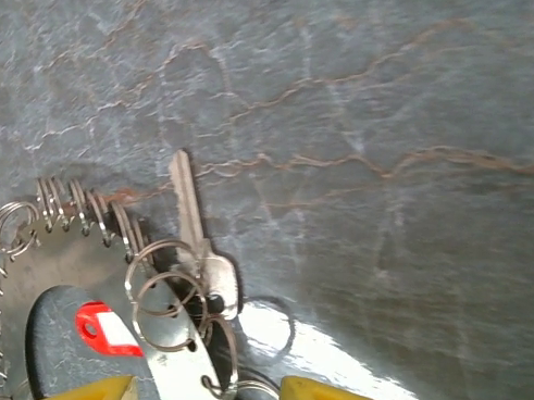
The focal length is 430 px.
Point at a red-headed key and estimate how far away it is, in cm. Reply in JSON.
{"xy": [103, 328], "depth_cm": 15.5}
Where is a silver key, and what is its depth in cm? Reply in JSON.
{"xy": [195, 234], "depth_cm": 13.2}
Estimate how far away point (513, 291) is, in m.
0.087
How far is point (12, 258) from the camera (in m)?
0.187
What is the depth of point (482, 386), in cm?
9.2
